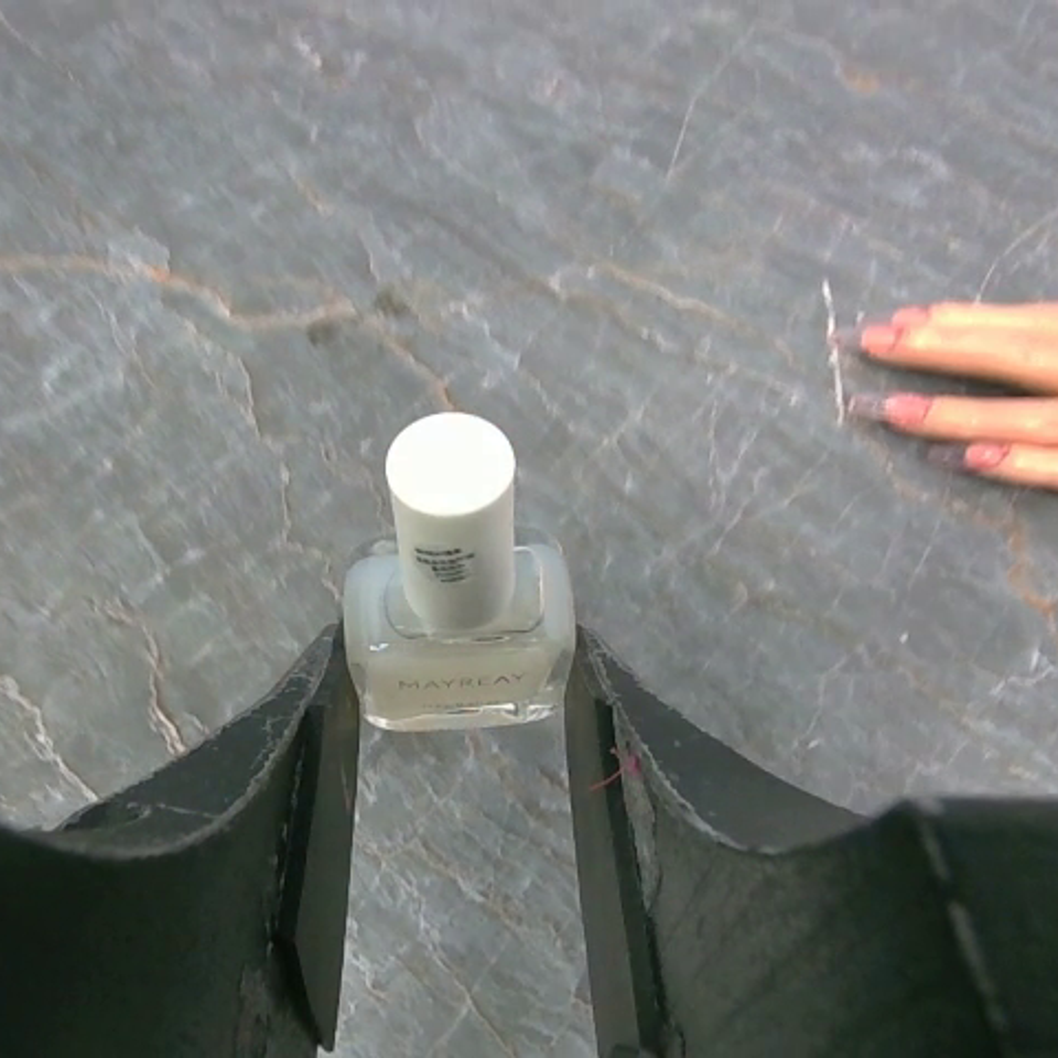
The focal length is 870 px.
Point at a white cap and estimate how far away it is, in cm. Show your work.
Location: (450, 463)
Endpoints: (395, 521), (512, 521)
Apparent span = 512 − 395 = 117 px
Real span ≈ 1.4 cm
Distance = focal length × real span / apparent span = 870 × 1.4 / 117 = 10.4 cm
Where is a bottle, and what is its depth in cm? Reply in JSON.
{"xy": [461, 611], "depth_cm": 11.8}
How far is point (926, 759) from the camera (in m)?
0.23
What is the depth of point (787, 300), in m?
0.31
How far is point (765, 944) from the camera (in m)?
0.06
